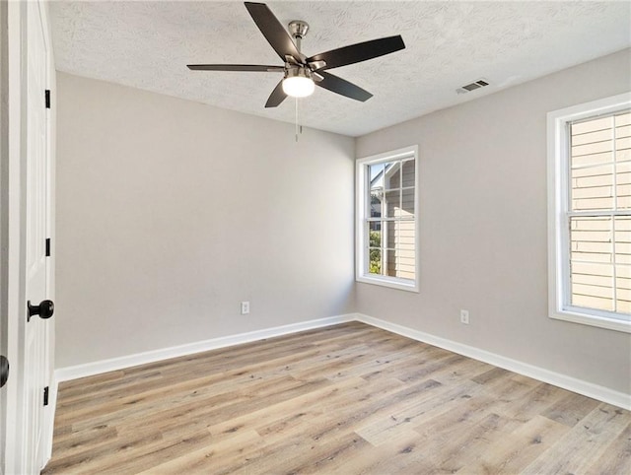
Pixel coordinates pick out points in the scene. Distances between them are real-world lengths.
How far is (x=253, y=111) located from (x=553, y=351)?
12.3 ft

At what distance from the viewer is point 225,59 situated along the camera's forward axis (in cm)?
263

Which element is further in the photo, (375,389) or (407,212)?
(407,212)

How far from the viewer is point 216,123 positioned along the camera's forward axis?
11.8 ft

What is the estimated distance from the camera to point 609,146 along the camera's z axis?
105 inches

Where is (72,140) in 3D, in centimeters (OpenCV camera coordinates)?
(-210, -84, 287)

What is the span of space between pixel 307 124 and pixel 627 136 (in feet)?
10.1

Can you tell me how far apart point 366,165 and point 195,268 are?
8.96ft

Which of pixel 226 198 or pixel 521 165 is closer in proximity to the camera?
pixel 521 165

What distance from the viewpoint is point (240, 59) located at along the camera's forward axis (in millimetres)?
2619

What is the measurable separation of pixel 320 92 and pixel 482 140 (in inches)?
66.3

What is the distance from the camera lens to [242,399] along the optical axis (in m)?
2.54

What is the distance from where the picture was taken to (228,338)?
146 inches

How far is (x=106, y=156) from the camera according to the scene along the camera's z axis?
303 cm

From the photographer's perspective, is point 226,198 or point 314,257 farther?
point 314,257

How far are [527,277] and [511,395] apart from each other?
41.0 inches

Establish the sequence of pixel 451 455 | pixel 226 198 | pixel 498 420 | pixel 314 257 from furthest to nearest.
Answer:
pixel 314 257, pixel 226 198, pixel 498 420, pixel 451 455

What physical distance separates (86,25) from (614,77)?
3812mm

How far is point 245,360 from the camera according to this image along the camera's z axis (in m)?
3.30

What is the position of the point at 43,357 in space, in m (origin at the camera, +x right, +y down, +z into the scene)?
(-1.48, 0.65, 1.81)

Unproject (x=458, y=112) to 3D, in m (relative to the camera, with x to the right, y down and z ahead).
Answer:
(1.53, -1.33, 3.55)

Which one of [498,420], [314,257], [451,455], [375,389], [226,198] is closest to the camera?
[451,455]

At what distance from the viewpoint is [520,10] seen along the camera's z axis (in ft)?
6.74
